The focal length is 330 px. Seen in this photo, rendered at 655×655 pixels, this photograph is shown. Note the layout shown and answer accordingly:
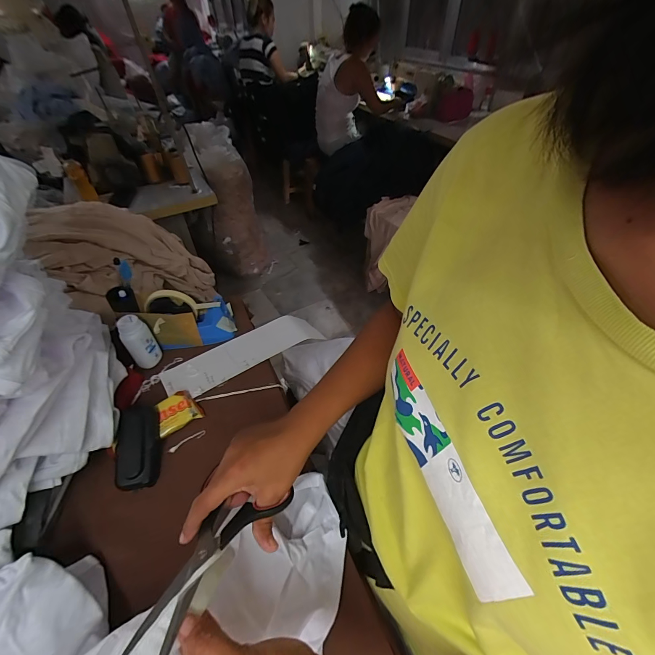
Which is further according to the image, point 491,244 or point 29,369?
point 29,369

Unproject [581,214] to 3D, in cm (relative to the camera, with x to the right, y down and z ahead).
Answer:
(12.2, -5.4, 15.7)

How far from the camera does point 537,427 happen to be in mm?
164

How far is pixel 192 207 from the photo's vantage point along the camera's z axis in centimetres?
123.2

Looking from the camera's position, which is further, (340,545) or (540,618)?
(340,545)

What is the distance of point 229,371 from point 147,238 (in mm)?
392

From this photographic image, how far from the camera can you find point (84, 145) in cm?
116.6

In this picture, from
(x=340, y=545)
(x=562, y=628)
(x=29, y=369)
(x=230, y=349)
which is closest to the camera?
(x=562, y=628)

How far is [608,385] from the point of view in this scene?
14.1 centimetres

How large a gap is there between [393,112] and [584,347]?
2412 millimetres

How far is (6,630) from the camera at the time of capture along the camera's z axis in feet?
0.959

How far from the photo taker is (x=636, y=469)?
0.130 metres

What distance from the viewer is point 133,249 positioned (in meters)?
0.691

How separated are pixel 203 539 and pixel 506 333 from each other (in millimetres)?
299

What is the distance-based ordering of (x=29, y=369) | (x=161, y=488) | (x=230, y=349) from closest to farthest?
(x=29, y=369)
(x=161, y=488)
(x=230, y=349)

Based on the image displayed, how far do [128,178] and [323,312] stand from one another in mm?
1095

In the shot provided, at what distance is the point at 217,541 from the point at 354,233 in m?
2.038

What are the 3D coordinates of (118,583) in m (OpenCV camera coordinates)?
(-0.238, 0.292, 0.372)

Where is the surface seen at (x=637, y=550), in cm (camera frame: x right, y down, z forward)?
(11.9, 8.5, 12.5)

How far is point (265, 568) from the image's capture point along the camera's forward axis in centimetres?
34.1

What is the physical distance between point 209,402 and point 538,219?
0.508 metres

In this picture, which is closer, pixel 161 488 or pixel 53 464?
pixel 53 464

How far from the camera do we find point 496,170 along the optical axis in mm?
211
